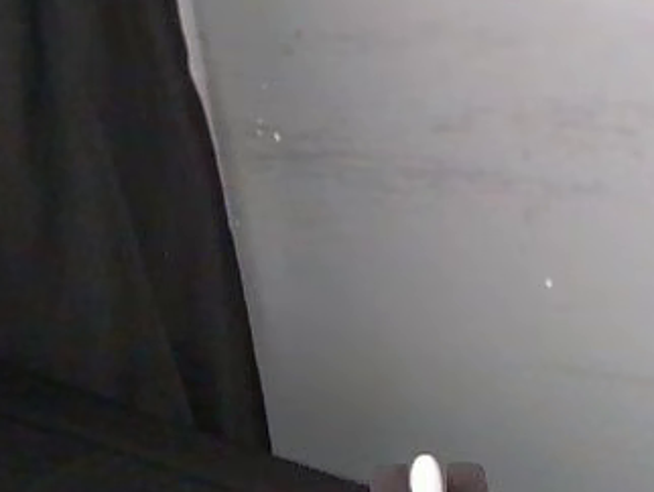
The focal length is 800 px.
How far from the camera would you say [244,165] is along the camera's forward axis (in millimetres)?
976

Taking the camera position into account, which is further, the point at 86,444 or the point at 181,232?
the point at 181,232

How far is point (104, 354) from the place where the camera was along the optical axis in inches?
39.81

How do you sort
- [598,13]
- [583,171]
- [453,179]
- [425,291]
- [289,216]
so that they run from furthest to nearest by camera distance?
1. [289,216]
2. [425,291]
3. [453,179]
4. [583,171]
5. [598,13]

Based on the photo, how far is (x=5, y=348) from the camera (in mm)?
955

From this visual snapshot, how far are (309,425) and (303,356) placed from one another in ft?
0.339

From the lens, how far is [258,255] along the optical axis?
101.5 centimetres

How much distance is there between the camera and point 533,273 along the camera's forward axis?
0.790 m

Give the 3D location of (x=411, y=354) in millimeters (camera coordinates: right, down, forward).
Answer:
(98, 123, 923)

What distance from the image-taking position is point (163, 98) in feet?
3.064

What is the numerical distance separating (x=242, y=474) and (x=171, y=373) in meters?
0.444

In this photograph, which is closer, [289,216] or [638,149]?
[638,149]

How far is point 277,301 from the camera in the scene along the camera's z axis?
1025 millimetres

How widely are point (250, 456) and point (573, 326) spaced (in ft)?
1.138

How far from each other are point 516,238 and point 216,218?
37.2cm

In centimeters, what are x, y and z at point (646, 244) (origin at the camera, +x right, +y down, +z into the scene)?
(29.0, -0.1, 71.0)

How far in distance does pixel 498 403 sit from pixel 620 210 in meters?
0.271

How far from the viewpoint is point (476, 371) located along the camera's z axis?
0.875 meters

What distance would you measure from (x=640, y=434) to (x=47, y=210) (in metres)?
0.684

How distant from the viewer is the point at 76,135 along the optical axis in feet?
3.030

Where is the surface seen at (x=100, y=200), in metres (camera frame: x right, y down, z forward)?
(-0.265, -0.055, 0.957)

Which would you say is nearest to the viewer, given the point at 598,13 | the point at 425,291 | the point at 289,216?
the point at 598,13

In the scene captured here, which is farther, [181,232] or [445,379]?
[181,232]
